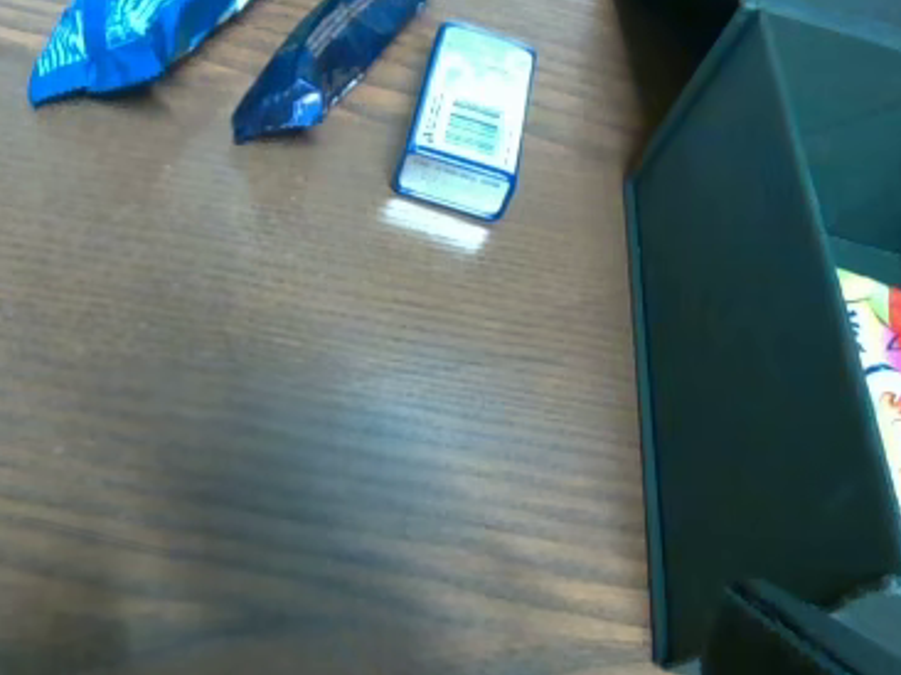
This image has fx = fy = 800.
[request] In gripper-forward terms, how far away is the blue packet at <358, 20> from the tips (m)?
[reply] 0.237 m
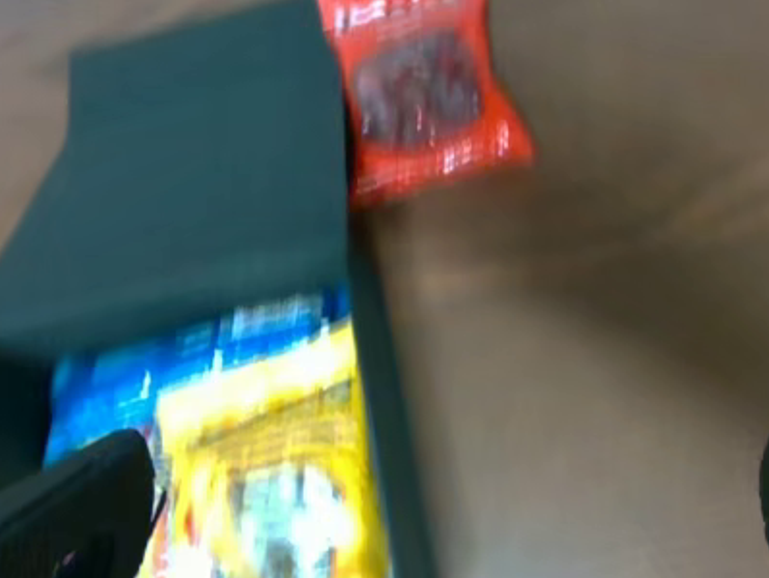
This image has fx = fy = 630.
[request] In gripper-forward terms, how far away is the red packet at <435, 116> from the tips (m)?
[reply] 0.304 m
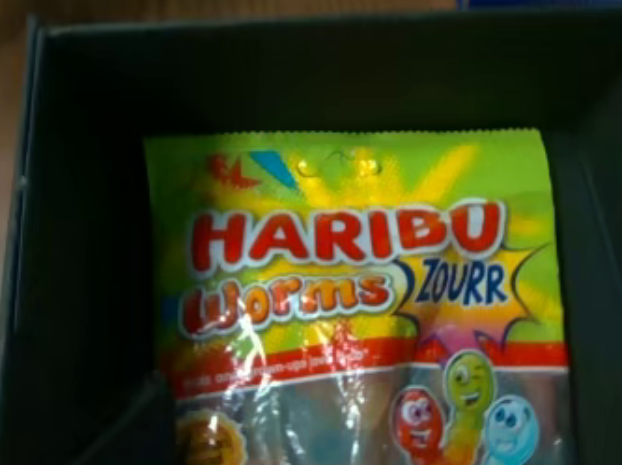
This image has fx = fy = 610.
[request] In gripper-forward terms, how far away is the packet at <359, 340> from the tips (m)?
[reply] 0.082 m
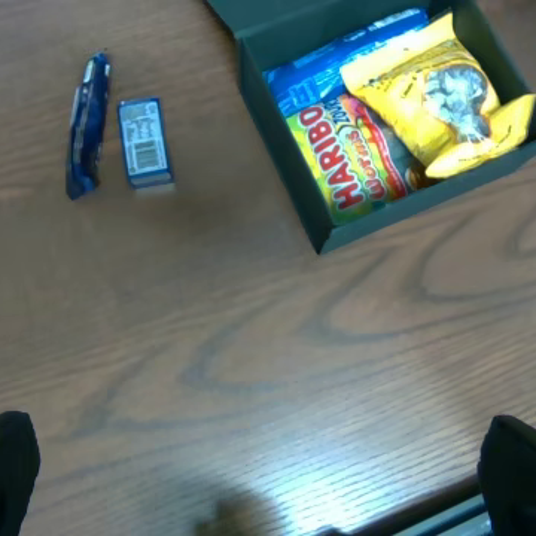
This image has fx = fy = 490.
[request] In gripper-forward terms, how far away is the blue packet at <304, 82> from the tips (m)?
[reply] 0.388 m
